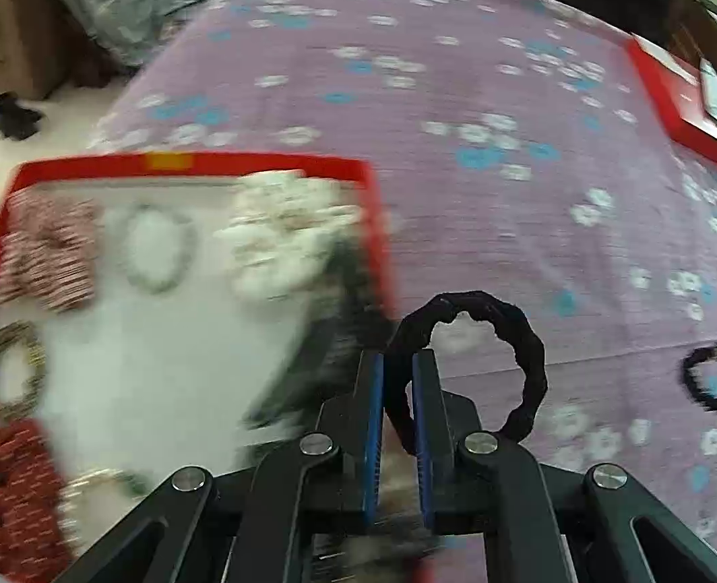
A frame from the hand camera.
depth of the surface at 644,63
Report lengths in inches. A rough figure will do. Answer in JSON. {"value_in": 18}
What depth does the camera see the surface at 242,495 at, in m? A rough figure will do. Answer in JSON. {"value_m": 0.07}
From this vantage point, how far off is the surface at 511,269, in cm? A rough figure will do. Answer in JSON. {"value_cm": 28}
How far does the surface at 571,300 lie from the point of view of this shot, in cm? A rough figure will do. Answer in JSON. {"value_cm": 27}
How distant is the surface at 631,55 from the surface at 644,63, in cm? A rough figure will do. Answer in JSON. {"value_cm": 5}
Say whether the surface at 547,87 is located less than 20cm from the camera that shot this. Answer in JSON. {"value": false}
